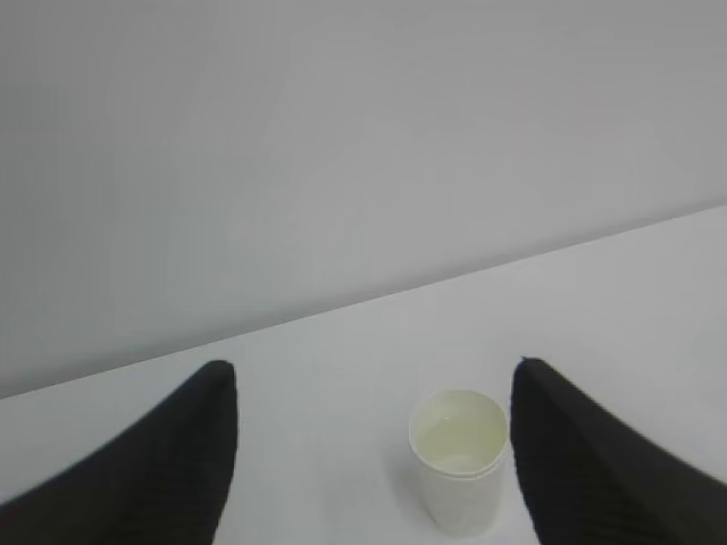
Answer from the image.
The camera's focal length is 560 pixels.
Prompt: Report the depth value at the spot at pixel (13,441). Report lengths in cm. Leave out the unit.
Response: 54.0

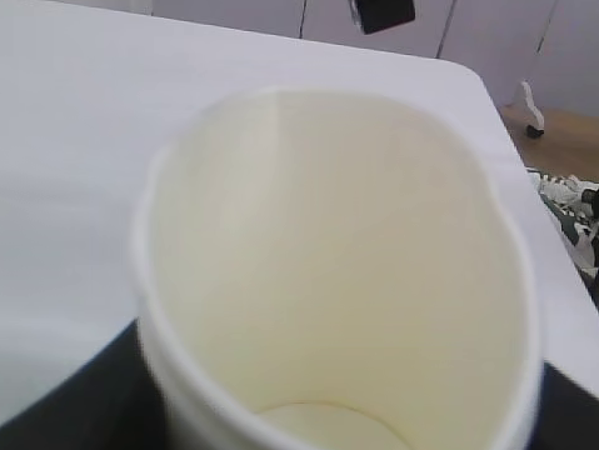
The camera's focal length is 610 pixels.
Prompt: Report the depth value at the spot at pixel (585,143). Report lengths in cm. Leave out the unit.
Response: 206.4

